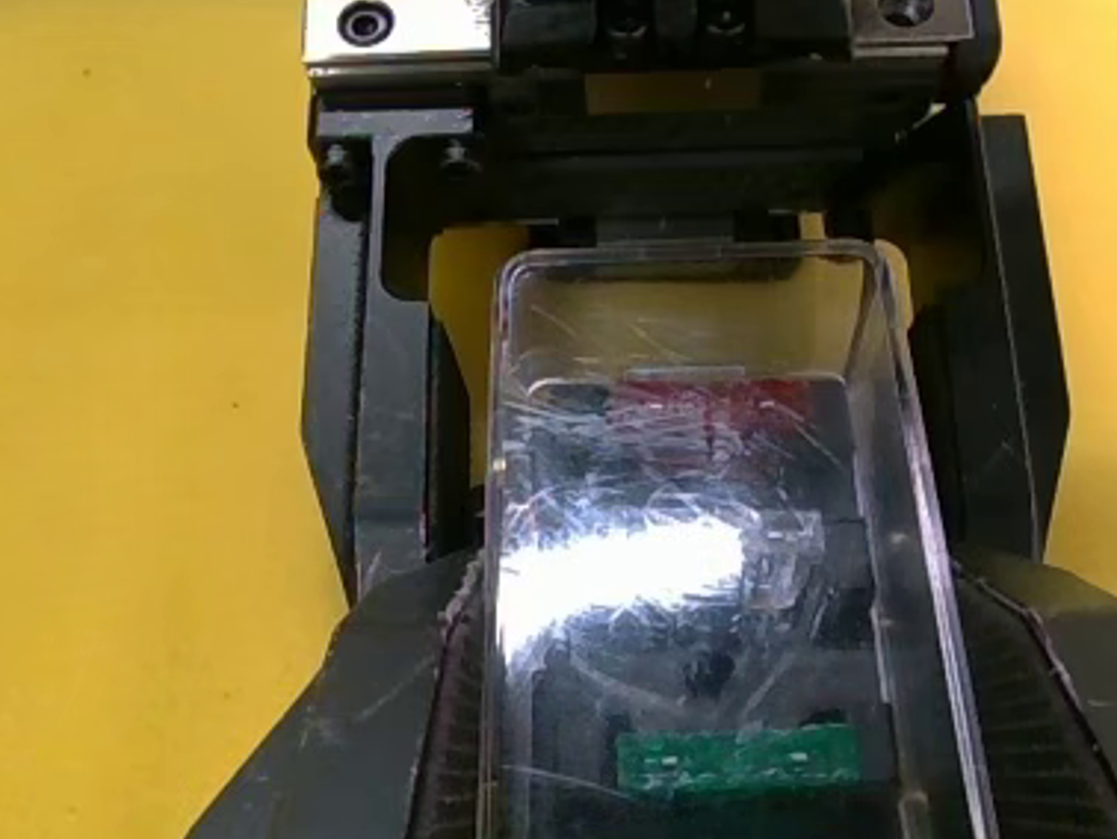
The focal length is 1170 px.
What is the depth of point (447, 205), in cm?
12.6
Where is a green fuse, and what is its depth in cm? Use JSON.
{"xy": [811, 757], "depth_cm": 8.2}
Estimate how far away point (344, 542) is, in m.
0.11
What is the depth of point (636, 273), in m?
0.11
